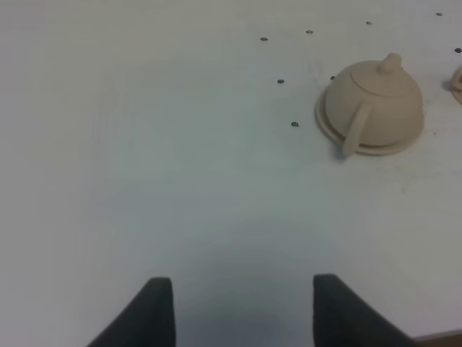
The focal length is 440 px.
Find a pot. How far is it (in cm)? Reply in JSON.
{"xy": [376, 105], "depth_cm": 34.8}
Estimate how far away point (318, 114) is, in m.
0.412
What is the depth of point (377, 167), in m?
0.377
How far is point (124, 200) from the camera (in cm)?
35.6
